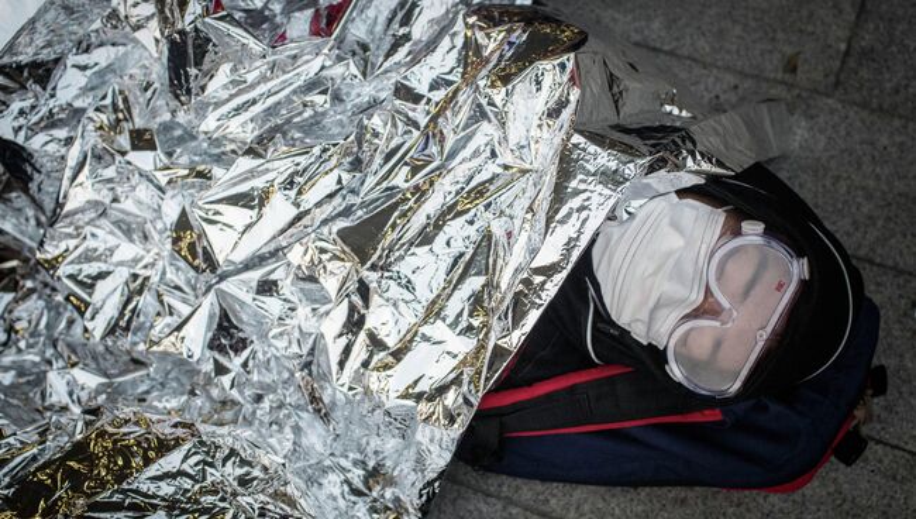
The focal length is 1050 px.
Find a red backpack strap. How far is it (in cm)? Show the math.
Location: (581, 408)
Endpoints: (468, 428), (716, 402)
Apparent span = sqrt((716 - 468)**2 + (428 - 402)**2) = 249 px
Physical span ~ 25.0 cm
Depth = focal length * physical span / apparent span = 1050 * 25.0 / 249 = 105.4 cm
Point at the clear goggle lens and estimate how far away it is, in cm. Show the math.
Location: (741, 315)
Endpoints: (694, 389), (777, 240)
Apparent span = sqrt((777 - 694)**2 + (389 - 240)**2) = 171 px
Physical span ~ 16.0 cm
Depth = focal length * physical span / apparent span = 1050 * 16.0 / 171 = 98.2 cm
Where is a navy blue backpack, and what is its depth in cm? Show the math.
Location: (670, 416)
Endpoints: (458, 450), (873, 353)
Apparent span = sqrt((873 - 458)**2 + (450 - 353)**2) = 426 px
Physical span ~ 42.9 cm
Depth = focal length * physical span / apparent span = 1050 * 42.9 / 426 = 105.7 cm
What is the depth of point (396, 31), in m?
0.99
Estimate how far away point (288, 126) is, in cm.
98.2
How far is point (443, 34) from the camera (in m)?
1.00
